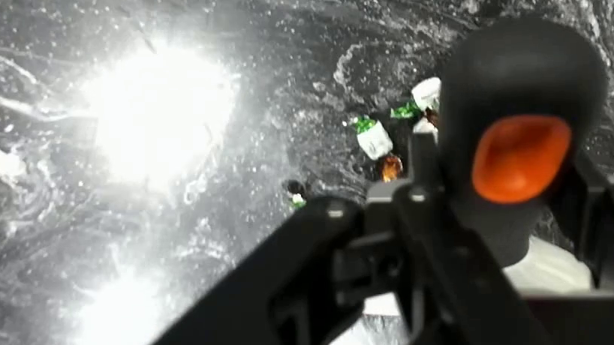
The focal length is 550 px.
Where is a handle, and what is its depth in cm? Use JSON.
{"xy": [523, 76], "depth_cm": 12.7}
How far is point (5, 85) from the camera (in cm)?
34.4
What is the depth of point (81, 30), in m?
0.341
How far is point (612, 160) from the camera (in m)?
0.413
